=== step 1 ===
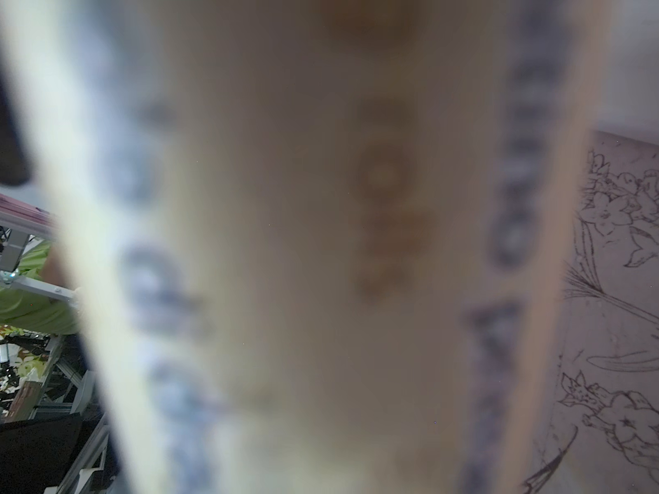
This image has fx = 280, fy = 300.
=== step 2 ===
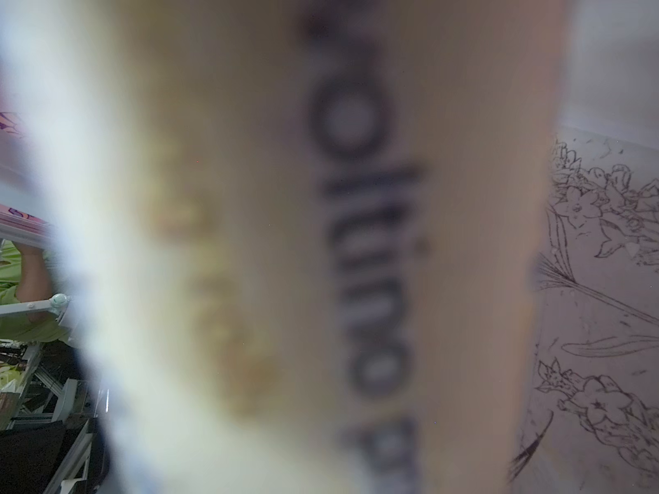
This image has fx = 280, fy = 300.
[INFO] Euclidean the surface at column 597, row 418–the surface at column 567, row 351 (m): 0.027
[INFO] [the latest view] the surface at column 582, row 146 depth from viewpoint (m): 0.158
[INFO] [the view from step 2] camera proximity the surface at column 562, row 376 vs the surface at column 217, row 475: surface at column 217, row 475
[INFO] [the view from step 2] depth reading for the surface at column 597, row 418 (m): 0.121
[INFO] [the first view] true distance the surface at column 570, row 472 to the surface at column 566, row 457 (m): 0.005
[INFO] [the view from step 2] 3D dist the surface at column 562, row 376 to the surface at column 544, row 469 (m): 0.041
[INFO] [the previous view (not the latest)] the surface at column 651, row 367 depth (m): 0.115
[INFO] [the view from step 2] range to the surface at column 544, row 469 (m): 0.129
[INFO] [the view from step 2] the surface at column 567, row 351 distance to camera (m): 0.135
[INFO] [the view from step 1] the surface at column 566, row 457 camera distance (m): 0.125
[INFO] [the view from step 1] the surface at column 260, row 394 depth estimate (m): 0.049
